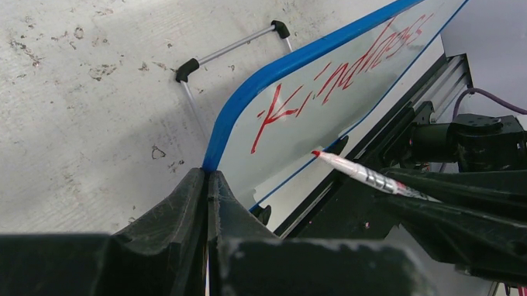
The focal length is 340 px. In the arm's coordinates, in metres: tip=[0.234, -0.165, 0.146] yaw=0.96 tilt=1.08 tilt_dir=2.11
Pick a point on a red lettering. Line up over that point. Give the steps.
Red lettering: at (272, 118)
Where the gripper would land: (106, 167)
Error right in the image ≈ 0.023 m
Error up in the image ≈ 0.026 m
Image right, in the arm's axes = (cos(yaw), sin(yaw)) = (cos(0.96), sin(0.96)) = (0.574, 0.819)
Image up, in the arm's axes = (-sin(yaw), cos(yaw)) = (-0.819, 0.574)
Move = error right × image right + error up × image up = 0.023 × (0.574, 0.819) + 0.026 × (-0.819, 0.574) = (-0.008, 0.034) m
Target = tip + move = (0.234, -0.165) + (-0.008, 0.034) = (0.226, -0.131) m
Distance to move = √((-0.008)² + 0.034²) = 0.035 m
Lined up before moving (within 0.02 m)? 0.035 ≥ 0.02, so no
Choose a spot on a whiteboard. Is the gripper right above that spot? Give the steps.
Whiteboard: at (306, 98)
Where the gripper would land: (106, 167)
Error right in the image ≈ 0.048 m
Error up in the image ≈ 0.038 m
Image right, in the arm's axes = (cos(yaw), sin(yaw)) = (cos(0.96), sin(0.96)) = (0.574, 0.819)
Image up, in the arm's axes = (-sin(yaw), cos(yaw)) = (-0.819, 0.574)
Move = error right × image right + error up × image up = 0.048 × (0.574, 0.819) + 0.038 × (-0.819, 0.574) = (-0.004, 0.061) m
Target = tip + move = (0.234, -0.165) + (-0.004, 0.061) = (0.230, -0.104) m
Distance to move = √((-0.004)² + 0.061²) = 0.061 m
Lined up (within 0.02 m)? 0.061 ≥ 0.02, so no
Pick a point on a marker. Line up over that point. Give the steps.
Marker: at (363, 174)
Where the gripper would land: (106, 167)
Error right in the image ≈ 0.130 m
Error up in the image ≈ -0.003 m
Image right, in the arm's axes = (cos(yaw), sin(yaw)) = (cos(0.96), sin(0.96)) = (0.574, 0.819)
Image up, in the arm's axes = (-sin(yaw), cos(yaw)) = (-0.819, 0.574)
Move = error right × image right + error up × image up = 0.130 × (0.574, 0.819) + (-0.003) × (-0.819, 0.574) = (0.077, 0.105) m
Target = tip + move = (0.234, -0.165) + (0.077, 0.105) = (0.311, -0.060) m
Distance to move = √(0.077² + 0.105²) = 0.130 m
Lined up before moving (within 0.02 m)? 0.130 ≥ 0.02, so no
